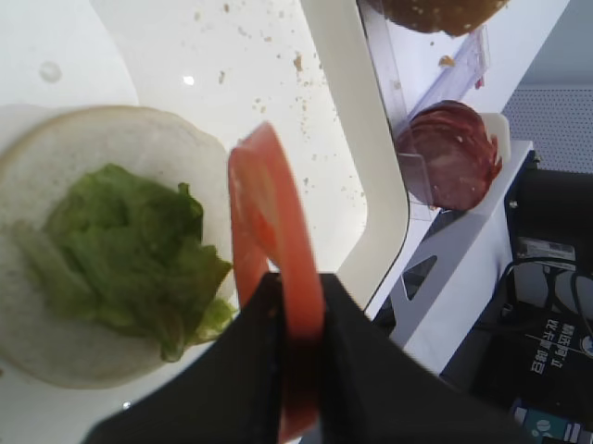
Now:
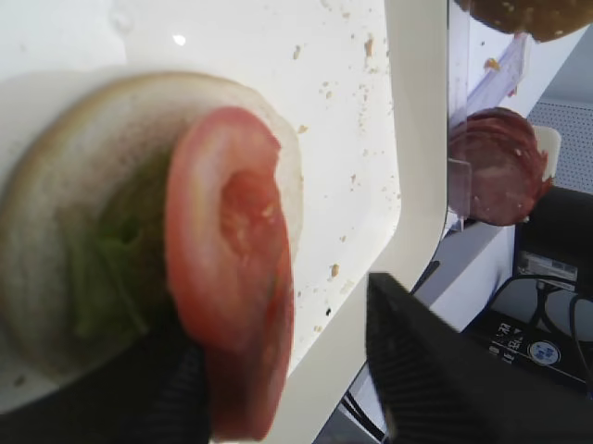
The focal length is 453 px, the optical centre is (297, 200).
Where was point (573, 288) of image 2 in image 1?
[574, 267]
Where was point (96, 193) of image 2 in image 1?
[34, 210]
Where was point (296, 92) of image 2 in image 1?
[227, 111]
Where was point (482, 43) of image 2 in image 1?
[431, 44]
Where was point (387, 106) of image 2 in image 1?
[331, 113]
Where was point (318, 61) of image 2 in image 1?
[245, 82]
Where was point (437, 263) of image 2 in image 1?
[435, 257]
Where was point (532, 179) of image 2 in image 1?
[478, 163]
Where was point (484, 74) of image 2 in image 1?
[440, 71]
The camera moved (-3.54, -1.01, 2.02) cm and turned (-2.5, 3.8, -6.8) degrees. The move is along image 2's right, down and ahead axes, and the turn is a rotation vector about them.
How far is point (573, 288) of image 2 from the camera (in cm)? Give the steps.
In image 1: (574, 267)
Lens distortion: small
With the camera's turn undone = (574, 267) rotated by (2.5, -3.8, 6.8) degrees = (524, 274)
Parallax in x = 524 − 573 = -49 px
Pixels from centre = 524 − 297 = 227 px
Depth = (focal length × move right − pixels from centre × move ahead) / parallax = (453 × (-3.54) − 227 × 2.02) / (-49) = (-1603.62 − 458.54) / (-49) = -2062.16 / (-49) = 42.1 cm
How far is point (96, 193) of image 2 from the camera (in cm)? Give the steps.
In image 1: (34, 210)
Lens distortion: small
With the camera's turn undone = (34, 210) rotated by (2.5, -3.8, 6.8) degrees = (-6, 156)
Parallax in x = -6 − 96 = -102 px
Pixels from centre = -6 − 297 = -303 px
Depth = (focal length × move right − pixels from centre × move ahead) / parallax = (453 × (-3.54) − (-303) × 2.02) / (-102) = (-1603.62 − (-612.06)) / (-102) = -991.56 / (-102) = 9.7 cm
